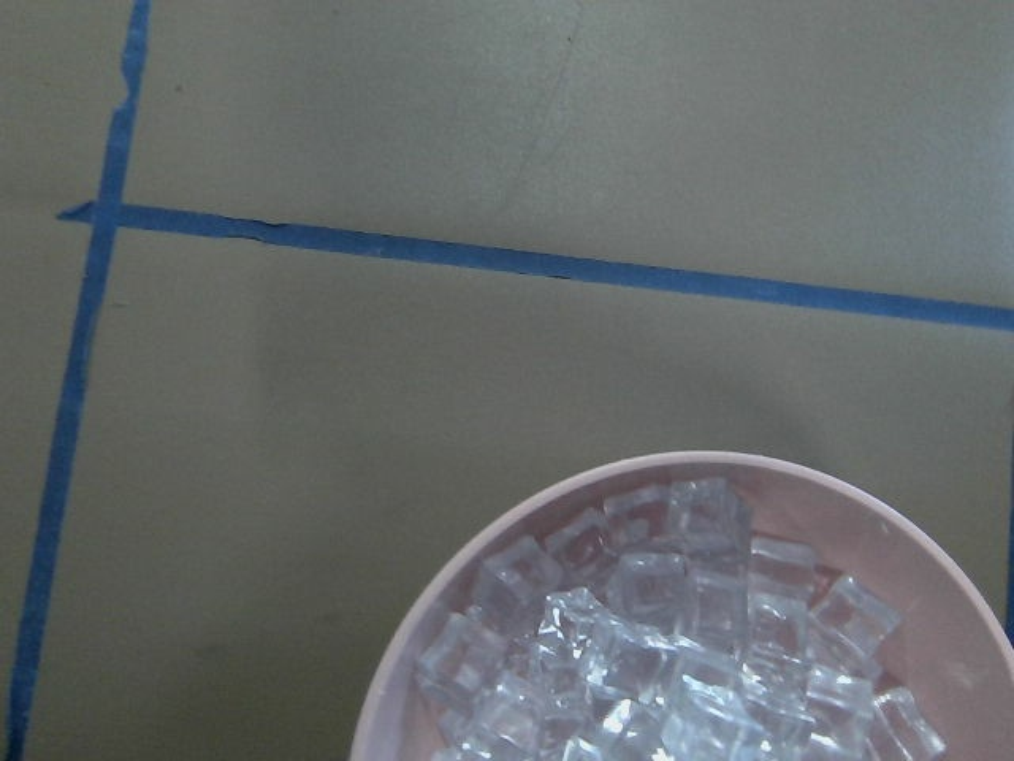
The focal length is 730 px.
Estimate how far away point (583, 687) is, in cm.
24.6
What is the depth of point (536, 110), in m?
0.323
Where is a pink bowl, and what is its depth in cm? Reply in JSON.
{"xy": [948, 650], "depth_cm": 23.4}
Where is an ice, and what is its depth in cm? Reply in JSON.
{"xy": [650, 587], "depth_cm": 25.4}
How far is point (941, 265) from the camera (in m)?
0.329
